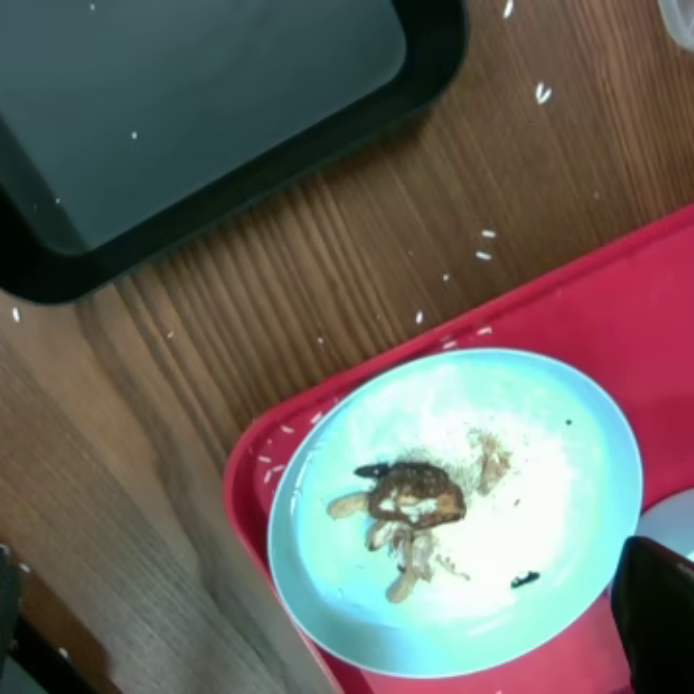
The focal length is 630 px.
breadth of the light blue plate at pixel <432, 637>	0.184 meters
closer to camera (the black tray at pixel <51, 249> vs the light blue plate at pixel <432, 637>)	the black tray
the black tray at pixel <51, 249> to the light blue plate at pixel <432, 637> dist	0.271 meters
